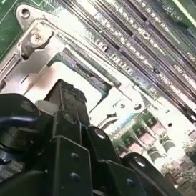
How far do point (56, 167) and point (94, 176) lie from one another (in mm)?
27

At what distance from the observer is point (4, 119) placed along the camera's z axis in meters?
0.098

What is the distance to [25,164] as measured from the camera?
113 millimetres

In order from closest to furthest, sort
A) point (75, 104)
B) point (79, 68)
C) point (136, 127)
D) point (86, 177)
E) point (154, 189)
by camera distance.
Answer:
point (86, 177), point (154, 189), point (75, 104), point (79, 68), point (136, 127)

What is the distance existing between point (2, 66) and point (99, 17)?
0.197ft

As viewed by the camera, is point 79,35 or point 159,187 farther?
point 79,35

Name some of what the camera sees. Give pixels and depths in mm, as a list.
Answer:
- socket bracket (33, 45): 153 mm

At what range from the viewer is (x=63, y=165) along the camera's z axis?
3.39 inches

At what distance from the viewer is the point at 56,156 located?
8.9 cm

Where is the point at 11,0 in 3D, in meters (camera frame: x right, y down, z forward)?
(-0.045, -0.051, 0.145)

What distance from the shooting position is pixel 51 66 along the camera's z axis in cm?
16.1

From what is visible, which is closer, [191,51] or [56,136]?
[56,136]

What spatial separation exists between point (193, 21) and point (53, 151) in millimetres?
118

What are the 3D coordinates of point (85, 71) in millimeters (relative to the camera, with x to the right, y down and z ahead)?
(-8, -15, 170)

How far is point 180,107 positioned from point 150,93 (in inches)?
0.99

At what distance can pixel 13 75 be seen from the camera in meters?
0.158

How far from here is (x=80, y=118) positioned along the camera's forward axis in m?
0.139

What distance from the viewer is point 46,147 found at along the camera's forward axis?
0.103 meters
